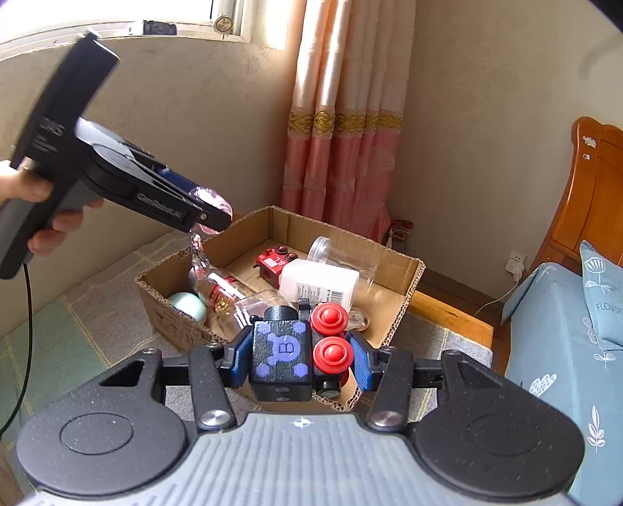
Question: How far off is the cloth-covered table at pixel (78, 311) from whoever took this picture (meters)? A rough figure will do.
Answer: 0.32 meters

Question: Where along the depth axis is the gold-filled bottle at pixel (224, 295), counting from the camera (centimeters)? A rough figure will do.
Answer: 31 centimeters

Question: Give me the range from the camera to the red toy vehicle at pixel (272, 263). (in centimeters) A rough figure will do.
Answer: 38 centimeters

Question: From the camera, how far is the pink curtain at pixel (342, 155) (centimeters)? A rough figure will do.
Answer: 70 centimeters

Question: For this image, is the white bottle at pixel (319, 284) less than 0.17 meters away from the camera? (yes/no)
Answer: no

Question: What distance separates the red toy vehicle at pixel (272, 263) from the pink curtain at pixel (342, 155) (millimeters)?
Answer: 445 millimeters

